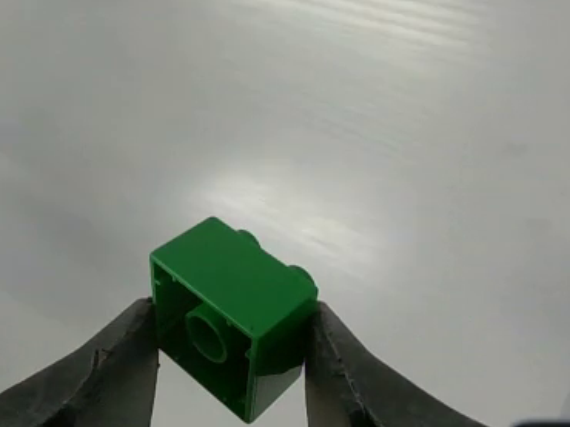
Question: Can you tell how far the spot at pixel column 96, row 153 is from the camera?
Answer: The camera is 0.41 m from the spot at pixel column 96, row 153.

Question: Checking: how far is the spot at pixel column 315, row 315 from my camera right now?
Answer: I'd estimate 0.13 m.

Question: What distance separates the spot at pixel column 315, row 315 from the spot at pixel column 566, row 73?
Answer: It comes to 0.20 m.

